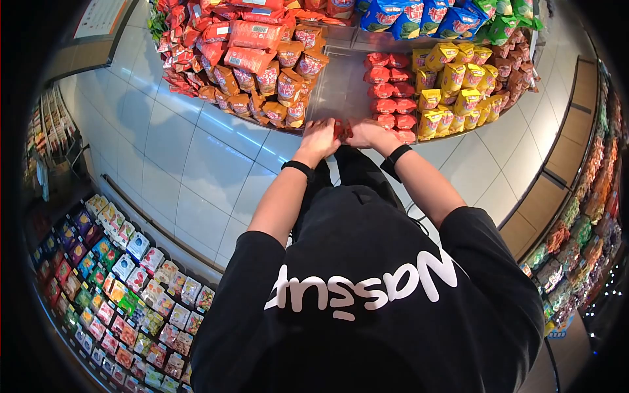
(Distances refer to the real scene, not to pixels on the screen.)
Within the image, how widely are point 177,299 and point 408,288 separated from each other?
2295mm

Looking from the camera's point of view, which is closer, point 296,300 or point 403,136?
point 296,300

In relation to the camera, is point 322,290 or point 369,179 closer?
point 322,290

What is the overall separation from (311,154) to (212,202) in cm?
158.1

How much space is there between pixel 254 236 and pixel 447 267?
0.281 m

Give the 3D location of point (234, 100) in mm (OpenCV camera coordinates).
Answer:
(-243, -248, 447)

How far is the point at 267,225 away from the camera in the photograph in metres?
0.312

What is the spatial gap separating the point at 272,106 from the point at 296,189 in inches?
9.19

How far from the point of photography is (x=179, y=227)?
1.802 metres

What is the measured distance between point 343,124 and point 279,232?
412 millimetres

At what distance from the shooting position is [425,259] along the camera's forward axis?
237mm

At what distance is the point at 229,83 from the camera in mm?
387

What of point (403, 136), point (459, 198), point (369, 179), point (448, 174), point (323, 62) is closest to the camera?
point (459, 198)

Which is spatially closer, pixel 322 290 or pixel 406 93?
pixel 322 290

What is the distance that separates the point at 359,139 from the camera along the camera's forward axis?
1.569 feet

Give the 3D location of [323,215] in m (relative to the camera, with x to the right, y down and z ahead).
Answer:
(-0.010, 0.049, 0.491)

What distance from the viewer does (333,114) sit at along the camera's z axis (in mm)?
695

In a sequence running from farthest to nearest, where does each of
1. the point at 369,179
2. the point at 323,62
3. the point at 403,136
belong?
the point at 369,179 > the point at 403,136 > the point at 323,62

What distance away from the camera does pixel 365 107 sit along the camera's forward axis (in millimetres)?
704

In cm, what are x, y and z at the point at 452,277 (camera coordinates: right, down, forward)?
(14.9, 9.8, 19.3)

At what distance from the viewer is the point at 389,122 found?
533mm

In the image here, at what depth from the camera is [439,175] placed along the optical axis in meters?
0.357

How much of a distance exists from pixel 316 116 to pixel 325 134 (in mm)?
237
